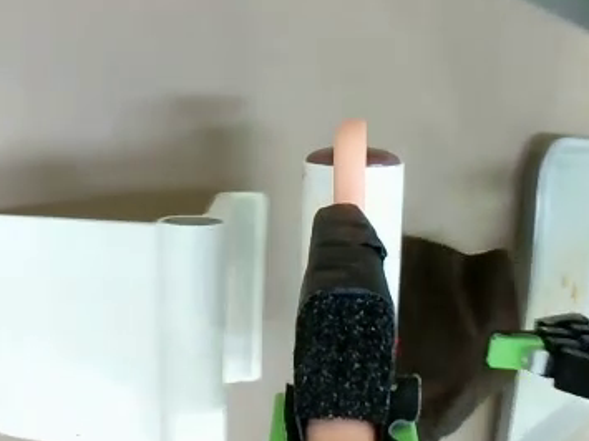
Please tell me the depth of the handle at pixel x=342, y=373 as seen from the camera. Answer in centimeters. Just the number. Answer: 11.2
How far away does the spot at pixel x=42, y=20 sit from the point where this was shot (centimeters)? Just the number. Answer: 23.7
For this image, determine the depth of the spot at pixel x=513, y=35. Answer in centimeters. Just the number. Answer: 49.2
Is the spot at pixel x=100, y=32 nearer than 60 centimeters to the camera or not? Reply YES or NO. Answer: YES.
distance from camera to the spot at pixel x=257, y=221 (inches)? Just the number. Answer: 12.1
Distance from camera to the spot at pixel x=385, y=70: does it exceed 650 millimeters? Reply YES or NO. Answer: NO.
